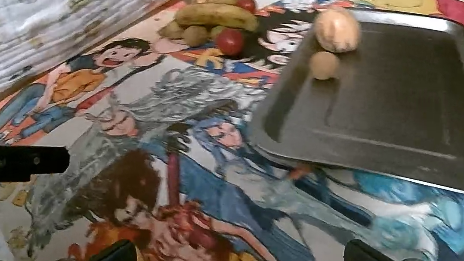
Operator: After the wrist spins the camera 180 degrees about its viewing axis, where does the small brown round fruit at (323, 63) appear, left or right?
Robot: Left.
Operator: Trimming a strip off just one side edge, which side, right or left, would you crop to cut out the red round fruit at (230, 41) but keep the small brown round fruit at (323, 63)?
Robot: Left.
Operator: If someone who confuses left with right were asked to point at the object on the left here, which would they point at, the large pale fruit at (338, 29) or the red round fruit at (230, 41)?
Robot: The large pale fruit.
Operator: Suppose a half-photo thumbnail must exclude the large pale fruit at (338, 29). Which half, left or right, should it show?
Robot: Left.
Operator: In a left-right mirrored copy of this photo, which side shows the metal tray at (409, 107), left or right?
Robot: Left.
